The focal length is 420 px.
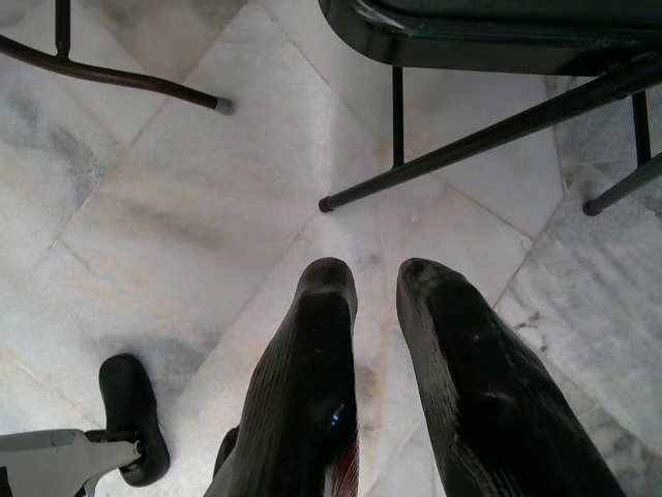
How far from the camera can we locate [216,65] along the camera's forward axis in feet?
2.345

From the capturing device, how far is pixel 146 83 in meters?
0.609

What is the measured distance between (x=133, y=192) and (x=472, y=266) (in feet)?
1.862

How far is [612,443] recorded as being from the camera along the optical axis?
0.642 m

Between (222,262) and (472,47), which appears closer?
(472,47)

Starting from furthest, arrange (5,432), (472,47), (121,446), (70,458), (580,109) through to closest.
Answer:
(5,432), (121,446), (70,458), (580,109), (472,47)

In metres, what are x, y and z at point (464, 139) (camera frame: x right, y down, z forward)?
(0.134, -0.109, 0.423)

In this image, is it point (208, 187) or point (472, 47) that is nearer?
point (472, 47)

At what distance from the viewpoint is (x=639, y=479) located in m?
0.636

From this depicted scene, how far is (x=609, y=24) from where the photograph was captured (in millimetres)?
254

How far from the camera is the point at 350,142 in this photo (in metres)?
0.690

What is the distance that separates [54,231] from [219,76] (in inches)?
14.88

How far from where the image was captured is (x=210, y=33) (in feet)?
2.374

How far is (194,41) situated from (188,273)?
40.4 centimetres

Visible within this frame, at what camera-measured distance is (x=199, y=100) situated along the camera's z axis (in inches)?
25.92

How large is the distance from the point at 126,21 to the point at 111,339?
0.550 meters

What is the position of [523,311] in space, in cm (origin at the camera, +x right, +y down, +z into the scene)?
(30.5, 10.3, 66.5)

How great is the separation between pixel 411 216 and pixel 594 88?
0.385 m

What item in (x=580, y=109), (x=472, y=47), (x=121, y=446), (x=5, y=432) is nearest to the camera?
(x=472, y=47)

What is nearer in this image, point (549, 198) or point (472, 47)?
point (472, 47)

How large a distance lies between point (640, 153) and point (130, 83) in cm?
69.4

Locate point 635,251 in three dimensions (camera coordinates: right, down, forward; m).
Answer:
(0.491, 0.007, 0.674)

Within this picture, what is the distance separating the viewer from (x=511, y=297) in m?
0.667
